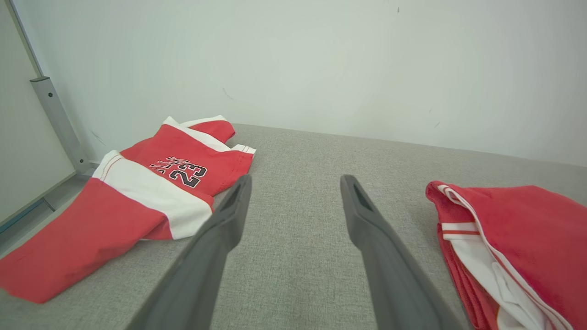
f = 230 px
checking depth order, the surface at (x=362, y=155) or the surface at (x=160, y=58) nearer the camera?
It's the surface at (x=362, y=155).
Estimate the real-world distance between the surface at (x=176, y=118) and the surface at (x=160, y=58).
Just about 6.2 in.
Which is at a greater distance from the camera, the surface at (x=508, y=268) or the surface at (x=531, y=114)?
Looks like the surface at (x=531, y=114).
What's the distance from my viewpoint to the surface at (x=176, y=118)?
Looks like 24.8 in.
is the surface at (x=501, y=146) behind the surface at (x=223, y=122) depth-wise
yes
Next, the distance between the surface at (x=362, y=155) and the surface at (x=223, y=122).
About 8.8 in.
